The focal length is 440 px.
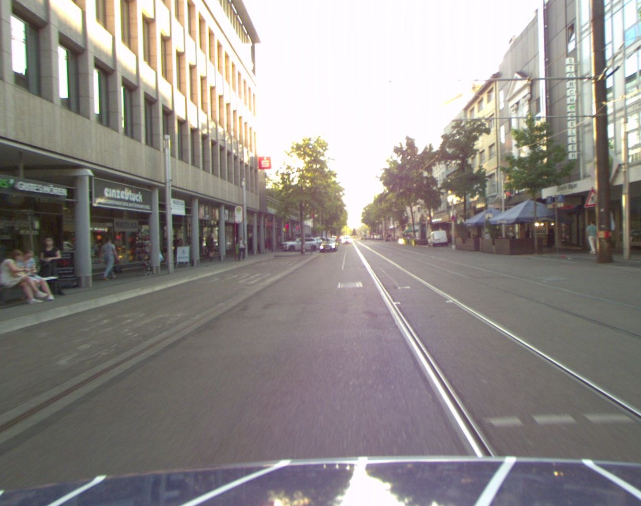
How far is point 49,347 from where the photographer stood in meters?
7.59

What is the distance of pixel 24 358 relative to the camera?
700cm

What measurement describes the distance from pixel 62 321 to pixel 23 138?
4980mm

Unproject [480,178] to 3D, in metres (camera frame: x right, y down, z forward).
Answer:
(14.52, -6.66, 37.63)

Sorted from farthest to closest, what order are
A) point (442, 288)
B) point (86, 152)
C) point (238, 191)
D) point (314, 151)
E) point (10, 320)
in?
1. point (314, 151)
2. point (238, 191)
3. point (86, 152)
4. point (442, 288)
5. point (10, 320)

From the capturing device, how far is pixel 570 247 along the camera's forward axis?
2810cm

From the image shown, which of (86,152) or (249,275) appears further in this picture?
(249,275)

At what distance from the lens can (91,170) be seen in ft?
47.6

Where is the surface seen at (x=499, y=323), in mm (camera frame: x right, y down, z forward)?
(3279, 1265, 7660)

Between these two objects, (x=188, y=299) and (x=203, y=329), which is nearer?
(x=203, y=329)

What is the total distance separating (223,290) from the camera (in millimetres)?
14708

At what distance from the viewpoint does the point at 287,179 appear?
133ft

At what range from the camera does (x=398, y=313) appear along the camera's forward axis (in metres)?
8.97

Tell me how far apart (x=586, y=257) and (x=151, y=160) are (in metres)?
20.5

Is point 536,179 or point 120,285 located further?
point 536,179

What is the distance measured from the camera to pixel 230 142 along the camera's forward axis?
1210 inches

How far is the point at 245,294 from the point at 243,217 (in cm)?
1665

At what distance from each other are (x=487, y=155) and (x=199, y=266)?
33.5 m

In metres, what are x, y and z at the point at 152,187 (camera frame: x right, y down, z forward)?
(-7.00, -2.83, 19.39)

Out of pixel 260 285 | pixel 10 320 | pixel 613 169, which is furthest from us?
pixel 613 169

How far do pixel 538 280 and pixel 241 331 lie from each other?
32.5 feet

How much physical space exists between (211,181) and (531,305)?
814 inches

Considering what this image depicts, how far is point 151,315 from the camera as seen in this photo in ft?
33.9
